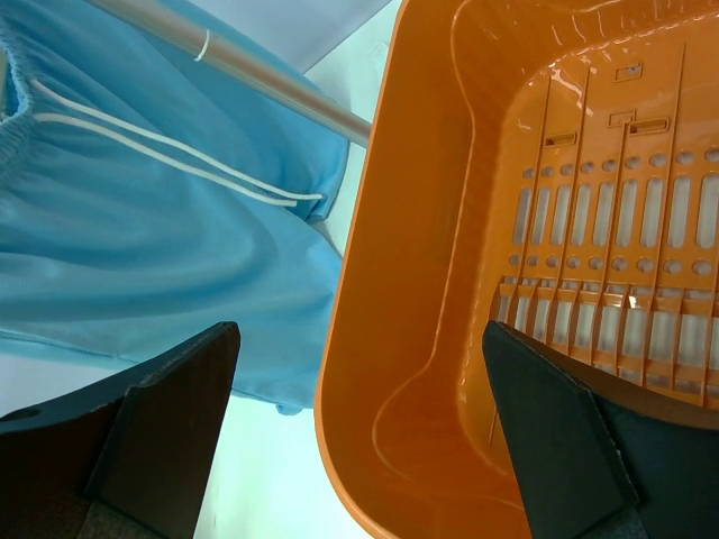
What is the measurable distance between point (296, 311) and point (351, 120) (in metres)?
0.206

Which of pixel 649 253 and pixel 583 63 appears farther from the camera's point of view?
pixel 583 63

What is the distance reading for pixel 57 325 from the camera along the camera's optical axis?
32.3 cm

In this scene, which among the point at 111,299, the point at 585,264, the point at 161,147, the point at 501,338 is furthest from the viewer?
the point at 161,147

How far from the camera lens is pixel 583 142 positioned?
0.348 m

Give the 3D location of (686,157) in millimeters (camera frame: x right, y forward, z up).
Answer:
(222, 298, 80)

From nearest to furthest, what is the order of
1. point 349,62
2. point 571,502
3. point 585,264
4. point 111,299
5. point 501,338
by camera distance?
1. point 571,502
2. point 501,338
3. point 585,264
4. point 111,299
5. point 349,62

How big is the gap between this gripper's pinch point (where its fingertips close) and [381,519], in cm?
13.9

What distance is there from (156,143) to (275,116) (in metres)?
0.167

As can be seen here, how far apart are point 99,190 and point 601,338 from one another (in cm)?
42.2

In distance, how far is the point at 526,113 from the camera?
38.7 cm

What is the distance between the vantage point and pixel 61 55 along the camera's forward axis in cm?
39.7

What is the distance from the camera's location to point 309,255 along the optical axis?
1.726 ft

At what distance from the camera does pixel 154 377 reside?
0.309 ft

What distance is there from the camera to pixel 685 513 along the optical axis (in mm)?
61

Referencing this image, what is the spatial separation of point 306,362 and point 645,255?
0.329 metres

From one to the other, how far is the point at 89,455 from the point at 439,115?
33.4cm

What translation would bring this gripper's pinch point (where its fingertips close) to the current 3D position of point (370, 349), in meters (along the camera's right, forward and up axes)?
(0.006, 0.154, -0.032)

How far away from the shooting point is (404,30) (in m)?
0.310

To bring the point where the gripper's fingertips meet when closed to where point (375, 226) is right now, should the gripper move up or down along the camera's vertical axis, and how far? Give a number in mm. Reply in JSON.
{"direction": "up", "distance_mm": 53}

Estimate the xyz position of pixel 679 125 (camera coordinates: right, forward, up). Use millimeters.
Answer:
(220, 304, 104)

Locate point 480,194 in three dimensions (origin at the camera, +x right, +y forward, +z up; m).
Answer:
(0.102, 0.385, 0.070)

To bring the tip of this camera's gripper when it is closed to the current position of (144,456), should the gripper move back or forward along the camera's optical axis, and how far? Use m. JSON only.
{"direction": "back", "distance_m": 0.062}

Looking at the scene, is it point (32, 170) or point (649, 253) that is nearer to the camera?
point (649, 253)

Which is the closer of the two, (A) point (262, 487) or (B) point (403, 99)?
(B) point (403, 99)

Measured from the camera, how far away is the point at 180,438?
0.341 ft

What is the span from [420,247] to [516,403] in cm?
22.6
